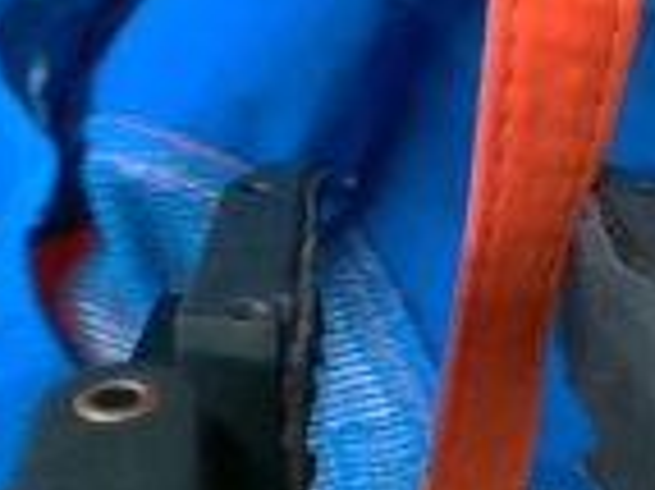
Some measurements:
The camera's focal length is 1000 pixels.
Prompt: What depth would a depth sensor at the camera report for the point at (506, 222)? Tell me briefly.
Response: Close to 0.094 metres.

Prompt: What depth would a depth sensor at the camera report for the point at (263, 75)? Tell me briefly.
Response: Close to 0.135 metres.

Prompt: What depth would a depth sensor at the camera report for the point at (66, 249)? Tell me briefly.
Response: Close to 0.145 metres.

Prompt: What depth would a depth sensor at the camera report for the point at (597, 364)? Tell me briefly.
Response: Close to 0.090 metres.

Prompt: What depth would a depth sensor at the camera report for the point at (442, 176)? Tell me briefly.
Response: Close to 0.147 metres.

